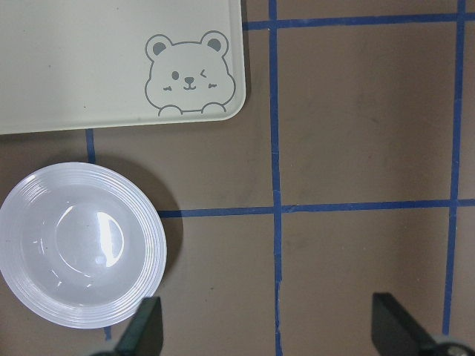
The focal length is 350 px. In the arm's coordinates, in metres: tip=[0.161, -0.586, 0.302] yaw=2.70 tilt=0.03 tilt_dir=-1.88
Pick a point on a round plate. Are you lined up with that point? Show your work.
Round plate: at (83, 245)
Spot straight below the gripper: (249, 202)
Offset right in the image ≈ -0.229 m
Offset up in the image ≈ -0.054 m
Image right, in the arm's axes = (cos(yaw), sin(yaw)) = (cos(2.70), sin(2.70)) = (-0.904, 0.427)
Image up, in the arm's axes = (-sin(yaw), cos(yaw)) = (-0.427, -0.904)
Move = offset right × image right + offset up × image up = -0.229 × (-0.904, 0.427) + (-0.054) × (-0.427, -0.904) = (0.230, -0.049) m
Target = tip + move = (0.161, -0.586) + (0.230, -0.049) = (0.391, -0.635) m
Length of the move = √(0.230² + (-0.049)²) = 0.235 m
Lined up (within 0.02 m)? 0.235 ≥ 0.02, so no
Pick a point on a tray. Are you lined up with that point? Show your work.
Tray: at (86, 63)
Spot straight below the gripper: (249, 202)
Offset right in the image ≈ -0.204 m
Offset up in the image ≈ 0.187 m
Image right, in the arm's axes = (cos(yaw), sin(yaw)) = (cos(2.70), sin(2.70)) = (-0.904, 0.427)
Image up, in the arm's axes = (-sin(yaw), cos(yaw)) = (-0.427, -0.904)
Move = offset right × image right + offset up × image up = -0.204 × (-0.904, 0.427) + 0.187 × (-0.427, -0.904) = (0.105, -0.256) m
Target = tip + move = (0.161, -0.586) + (0.105, -0.256) = (0.266, -0.842) m
Length of the move = √(0.105² + (-0.256)²) = 0.277 m
Lined up (within 0.02 m)? 0.277 ≥ 0.02, so no
